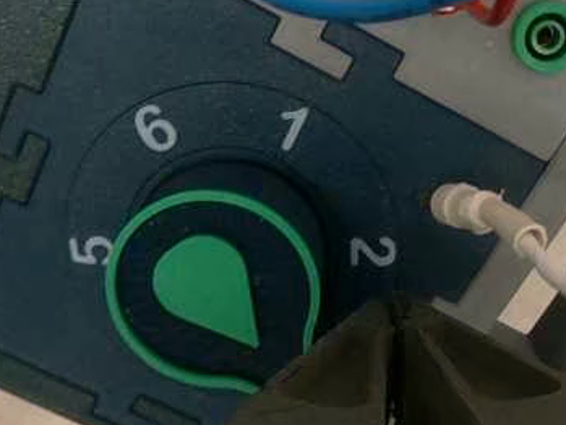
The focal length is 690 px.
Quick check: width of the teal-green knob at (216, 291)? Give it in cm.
4.1 cm.

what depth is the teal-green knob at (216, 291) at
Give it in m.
0.130 m.

